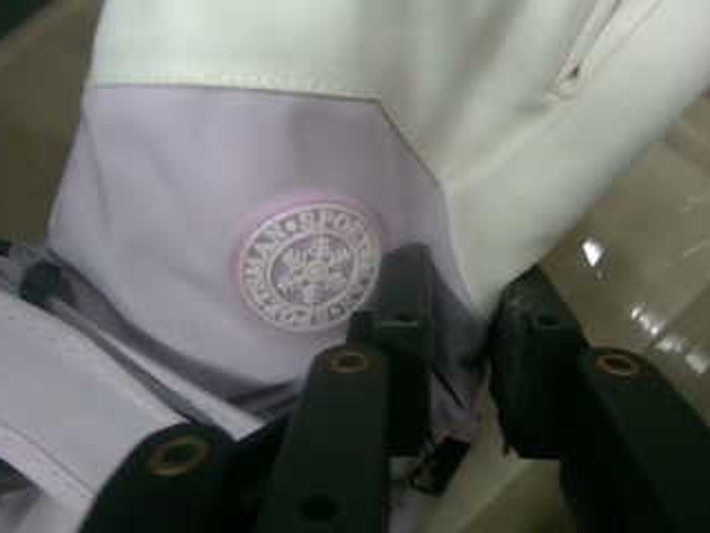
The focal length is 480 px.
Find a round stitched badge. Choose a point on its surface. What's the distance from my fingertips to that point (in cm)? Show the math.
Where the fingertips would meet: at (445, 294), depth ≈ 11.2 cm
Round stitched badge: at (309, 260), depth ≈ 8.5 cm
Ahead = object depth - fingertip depth = 8.5 - 11.2 = -2.7 cm
Right of the fingertips ≈ -2.6 cm
Down from the fingertips ≈ -0.7 cm
Total distance = √(ahead² + right² + down²) = √((-2.7)² + (-2.6)² + (-0.7)²) = 3.8 cm
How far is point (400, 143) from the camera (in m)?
0.085
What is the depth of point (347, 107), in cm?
7.9
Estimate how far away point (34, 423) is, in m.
0.073
